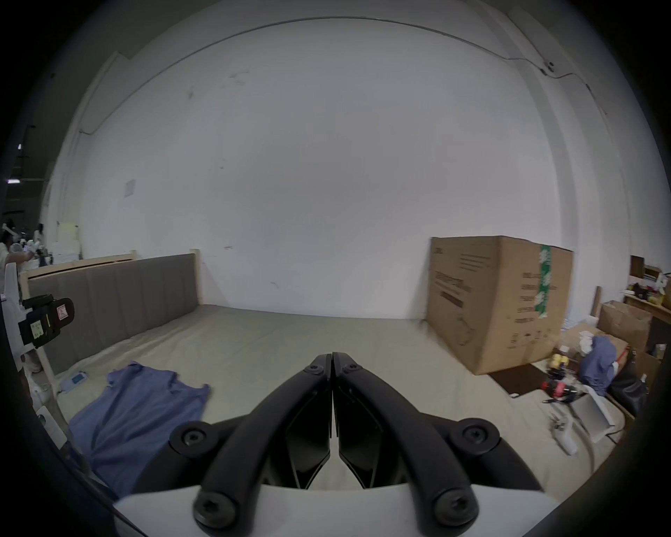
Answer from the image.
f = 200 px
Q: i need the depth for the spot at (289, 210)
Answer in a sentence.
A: The spot at (289, 210) lies at roughly 111.5 cm from the camera.
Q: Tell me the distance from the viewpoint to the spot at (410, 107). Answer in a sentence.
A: From the lens, the spot at (410, 107) is about 96.7 cm away.
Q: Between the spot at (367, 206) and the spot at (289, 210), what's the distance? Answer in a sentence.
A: As the crow flies, the spot at (367, 206) to the spot at (289, 210) is 45.3 cm.
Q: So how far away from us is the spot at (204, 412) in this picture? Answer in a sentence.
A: Relative to the camera, the spot at (204, 412) sits at a depth of 35.5 cm.
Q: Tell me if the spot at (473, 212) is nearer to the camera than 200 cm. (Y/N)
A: Y.
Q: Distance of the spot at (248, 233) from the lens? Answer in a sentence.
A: Seen from the camera, the spot at (248, 233) lies at a depth of 114.5 cm.
